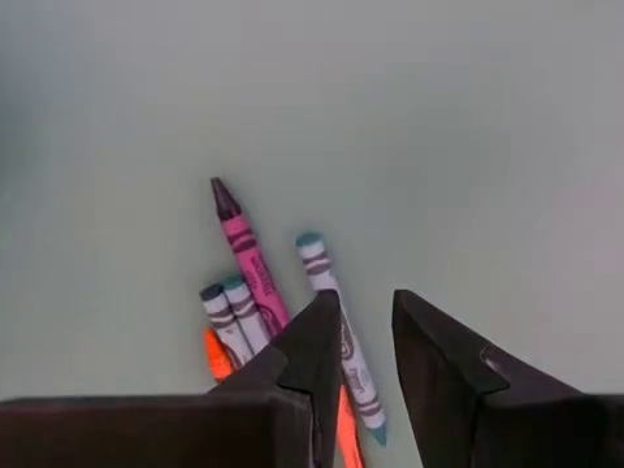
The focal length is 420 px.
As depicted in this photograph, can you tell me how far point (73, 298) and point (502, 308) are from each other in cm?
17.3

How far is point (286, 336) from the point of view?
78 millimetres

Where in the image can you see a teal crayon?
(323, 281)

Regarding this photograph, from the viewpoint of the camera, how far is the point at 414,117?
148 millimetres

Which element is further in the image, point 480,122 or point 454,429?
point 480,122

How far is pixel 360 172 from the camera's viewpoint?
154 mm

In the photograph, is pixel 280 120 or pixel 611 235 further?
pixel 611 235

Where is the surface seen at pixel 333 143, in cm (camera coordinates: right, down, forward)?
(0.8, -3.2, 14.9)

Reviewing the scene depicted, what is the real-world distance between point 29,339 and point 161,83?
0.363ft

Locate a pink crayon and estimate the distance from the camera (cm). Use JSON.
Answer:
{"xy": [243, 250], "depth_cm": 15.5}

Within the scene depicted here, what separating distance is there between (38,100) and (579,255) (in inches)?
8.25

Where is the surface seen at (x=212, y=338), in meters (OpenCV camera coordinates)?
(-0.038, 0.040, 0.164)

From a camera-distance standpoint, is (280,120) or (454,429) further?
(280,120)

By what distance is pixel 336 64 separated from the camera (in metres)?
0.141

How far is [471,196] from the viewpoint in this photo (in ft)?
0.525

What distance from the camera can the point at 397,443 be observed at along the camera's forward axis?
198mm

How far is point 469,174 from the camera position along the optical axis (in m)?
0.157

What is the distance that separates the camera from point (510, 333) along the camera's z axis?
0.598ft
